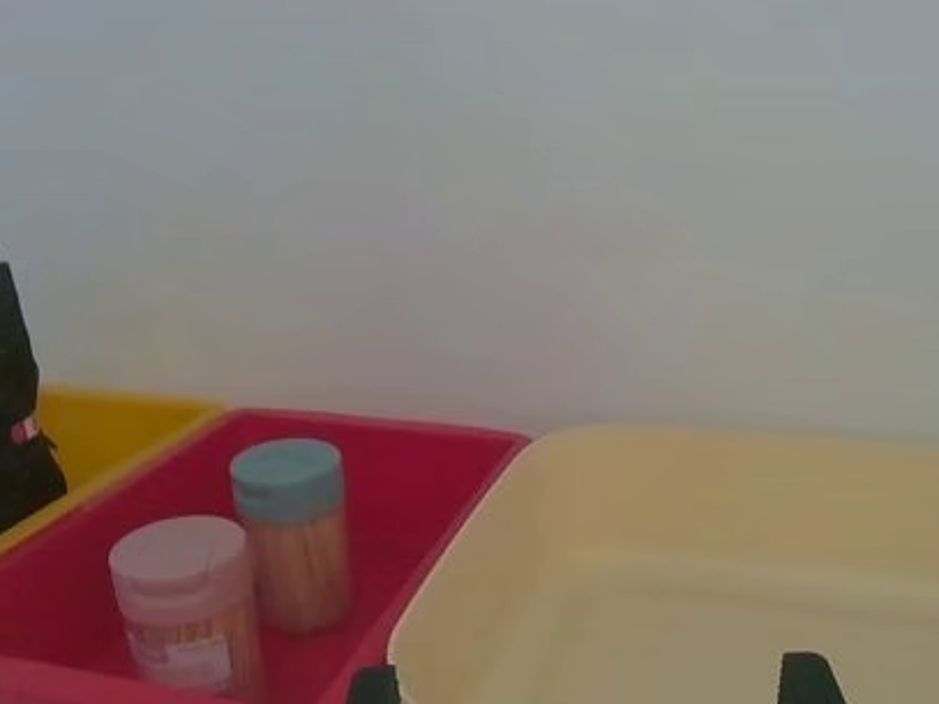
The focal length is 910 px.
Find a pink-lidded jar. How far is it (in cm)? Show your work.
Pixel: (185, 568)
Endpoints: (123, 617), (254, 605)
Apparent size = √((254 - 123)² + (617 - 605)²) = 132 px
Physical size ≈ 4.6 cm
Depth = focal length × physical size / apparent size = 910 × 4.6 / 132 = 31.7 cm
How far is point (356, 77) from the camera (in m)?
0.484
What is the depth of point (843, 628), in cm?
44.0
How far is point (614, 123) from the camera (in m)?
0.463
